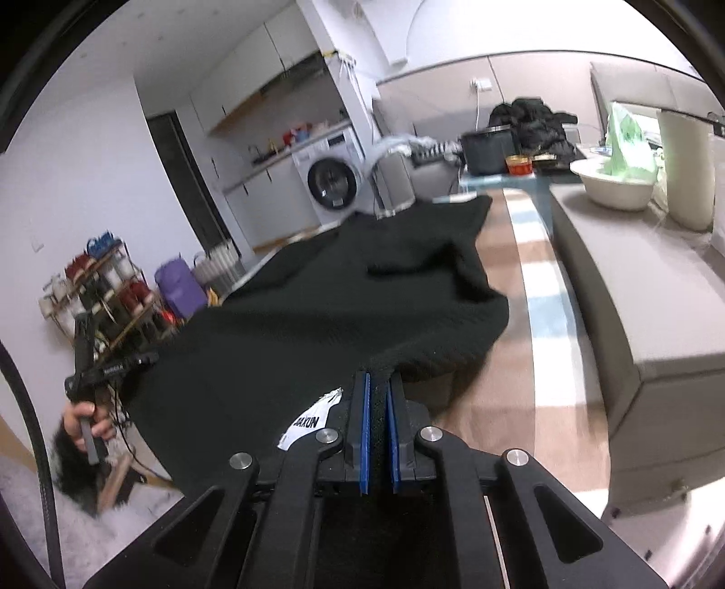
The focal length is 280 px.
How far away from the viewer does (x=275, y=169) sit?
2.68 meters

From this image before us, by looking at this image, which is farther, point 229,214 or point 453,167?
point 229,214

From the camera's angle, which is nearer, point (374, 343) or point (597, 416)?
point (597, 416)

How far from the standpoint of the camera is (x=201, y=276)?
5.697ft

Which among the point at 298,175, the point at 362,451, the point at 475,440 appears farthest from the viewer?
the point at 298,175

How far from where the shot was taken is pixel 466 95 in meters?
2.11

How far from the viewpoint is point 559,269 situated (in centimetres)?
27.2

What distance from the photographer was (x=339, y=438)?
7.9 centimetres

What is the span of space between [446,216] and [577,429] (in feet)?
1.43

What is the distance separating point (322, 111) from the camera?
98.71 inches

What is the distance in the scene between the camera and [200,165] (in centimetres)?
268.1

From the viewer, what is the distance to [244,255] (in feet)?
11.27

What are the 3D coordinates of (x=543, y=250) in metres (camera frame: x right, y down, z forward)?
(0.229, -0.080, 0.315)

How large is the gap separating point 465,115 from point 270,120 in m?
2.29

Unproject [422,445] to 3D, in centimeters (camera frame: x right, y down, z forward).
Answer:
(1.5, 4.1, 7.6)

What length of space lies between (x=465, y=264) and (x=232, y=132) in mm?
4005

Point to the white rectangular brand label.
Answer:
[308,424]

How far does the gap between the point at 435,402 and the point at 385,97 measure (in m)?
3.16
